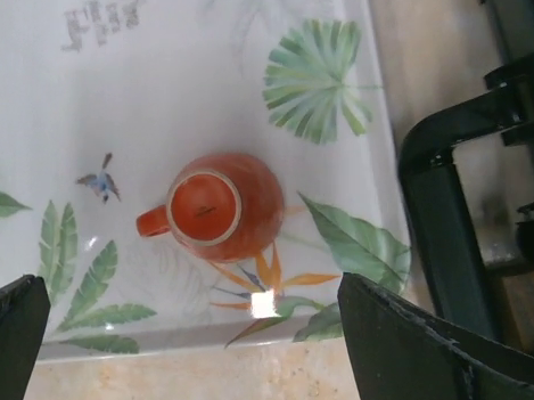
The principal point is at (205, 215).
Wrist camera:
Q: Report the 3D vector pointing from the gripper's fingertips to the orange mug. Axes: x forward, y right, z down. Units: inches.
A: (3.6, 0.4, -0.9)
